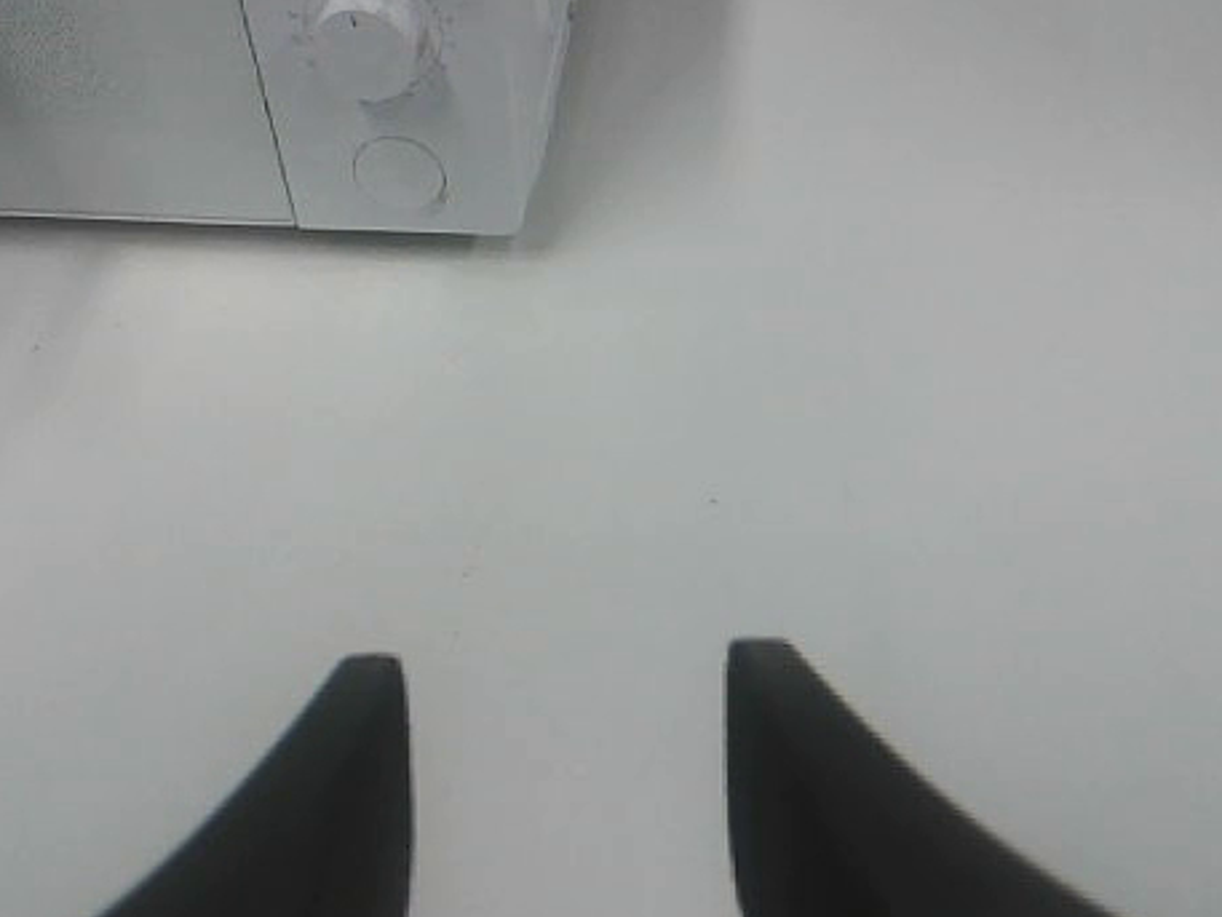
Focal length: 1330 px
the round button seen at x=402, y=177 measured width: 0.034 meters
